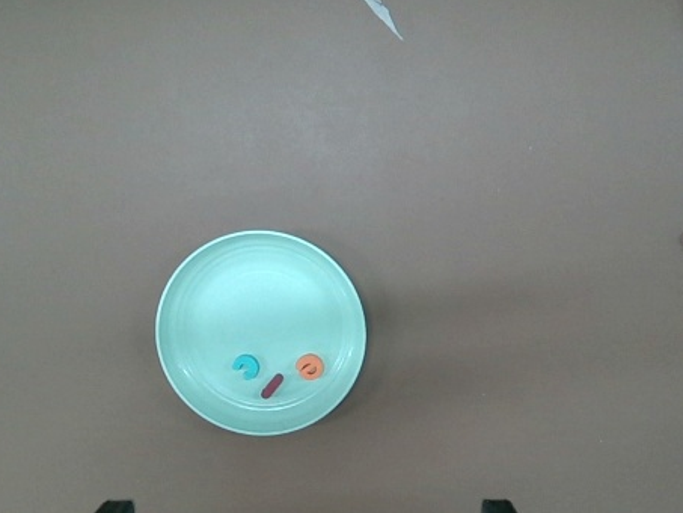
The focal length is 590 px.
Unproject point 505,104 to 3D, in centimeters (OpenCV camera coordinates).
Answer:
(15.4, -14.1, 55.4)

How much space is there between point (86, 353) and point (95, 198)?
153 millimetres

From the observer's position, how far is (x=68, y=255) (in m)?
0.565

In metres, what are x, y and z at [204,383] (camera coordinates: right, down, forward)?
(-0.134, 0.125, 0.566)

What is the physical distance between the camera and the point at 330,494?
0.589 meters

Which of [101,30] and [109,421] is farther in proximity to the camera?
[109,421]

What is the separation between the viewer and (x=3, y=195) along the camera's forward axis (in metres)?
0.559

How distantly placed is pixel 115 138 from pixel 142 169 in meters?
0.038

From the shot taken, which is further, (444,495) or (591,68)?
(444,495)

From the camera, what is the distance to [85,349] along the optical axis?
0.573 metres

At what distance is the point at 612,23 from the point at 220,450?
558mm

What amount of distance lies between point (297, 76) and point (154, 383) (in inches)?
12.94

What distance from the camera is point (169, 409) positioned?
58.0 centimetres

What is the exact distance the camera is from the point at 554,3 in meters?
0.546

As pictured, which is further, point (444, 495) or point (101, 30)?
point (444, 495)

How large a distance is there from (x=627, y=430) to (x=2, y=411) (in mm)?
637

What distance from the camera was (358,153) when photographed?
557 millimetres

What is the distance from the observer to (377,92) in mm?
552

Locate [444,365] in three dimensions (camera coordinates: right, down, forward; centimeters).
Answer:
(10.2, 10.9, 57.7)

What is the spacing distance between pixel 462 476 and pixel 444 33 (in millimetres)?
433

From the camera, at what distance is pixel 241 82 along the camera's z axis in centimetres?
55.1
